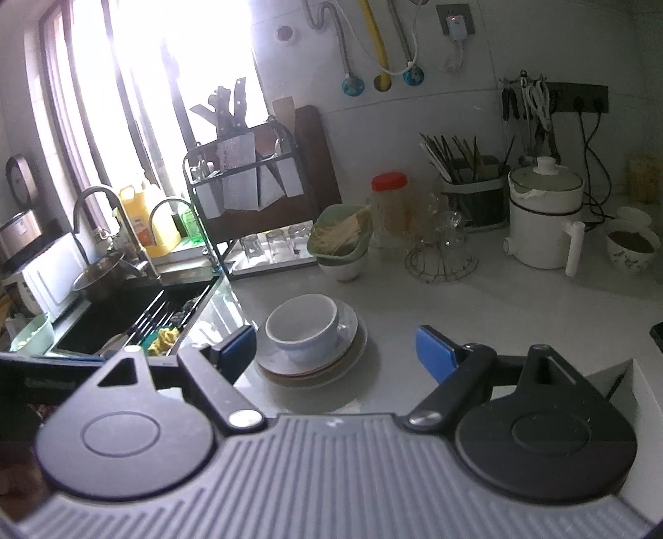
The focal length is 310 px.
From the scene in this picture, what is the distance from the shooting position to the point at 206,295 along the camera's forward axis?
30.77 inches

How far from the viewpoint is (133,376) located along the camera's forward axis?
2.85 inches

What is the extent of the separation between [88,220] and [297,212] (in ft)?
3.805

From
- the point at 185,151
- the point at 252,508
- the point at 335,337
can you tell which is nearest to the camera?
the point at 252,508

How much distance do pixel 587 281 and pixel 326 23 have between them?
32.53 inches

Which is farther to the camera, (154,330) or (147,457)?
(154,330)

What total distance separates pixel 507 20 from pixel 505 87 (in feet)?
0.686

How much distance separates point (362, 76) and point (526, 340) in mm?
680

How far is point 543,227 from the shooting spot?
0.485m

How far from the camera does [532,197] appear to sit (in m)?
0.476

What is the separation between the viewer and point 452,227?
0.531m

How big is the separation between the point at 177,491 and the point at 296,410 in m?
0.430

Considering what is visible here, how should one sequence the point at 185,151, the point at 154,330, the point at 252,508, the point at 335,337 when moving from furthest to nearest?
the point at 185,151 > the point at 154,330 > the point at 335,337 > the point at 252,508

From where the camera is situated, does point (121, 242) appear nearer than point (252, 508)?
No

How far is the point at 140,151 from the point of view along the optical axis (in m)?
0.937

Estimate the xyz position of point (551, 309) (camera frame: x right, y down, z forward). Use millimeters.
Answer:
(386, 101, 439)

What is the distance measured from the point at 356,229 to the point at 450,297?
225mm

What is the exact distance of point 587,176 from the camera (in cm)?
67.9

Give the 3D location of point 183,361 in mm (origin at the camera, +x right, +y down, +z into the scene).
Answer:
(-45, 32, 79)

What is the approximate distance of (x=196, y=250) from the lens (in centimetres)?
99.5

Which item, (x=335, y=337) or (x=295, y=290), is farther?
(x=295, y=290)

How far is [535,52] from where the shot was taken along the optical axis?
0.549m

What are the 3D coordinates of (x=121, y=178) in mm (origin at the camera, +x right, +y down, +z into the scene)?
(-885, -309, 1015)
